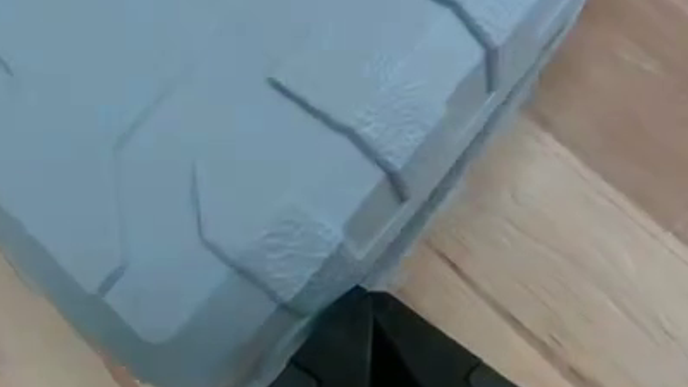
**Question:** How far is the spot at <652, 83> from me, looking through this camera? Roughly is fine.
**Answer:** About 0.14 m.

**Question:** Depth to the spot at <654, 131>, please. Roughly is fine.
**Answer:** About 0.14 m.

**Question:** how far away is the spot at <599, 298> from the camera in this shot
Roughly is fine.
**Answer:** About 0.14 m.

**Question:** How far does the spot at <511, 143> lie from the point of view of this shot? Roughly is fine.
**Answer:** About 0.15 m.

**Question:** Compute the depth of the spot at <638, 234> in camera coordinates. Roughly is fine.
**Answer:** About 0.14 m.

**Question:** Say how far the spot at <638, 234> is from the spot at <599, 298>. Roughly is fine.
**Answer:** About 0.02 m.

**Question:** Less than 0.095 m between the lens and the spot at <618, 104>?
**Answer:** No.

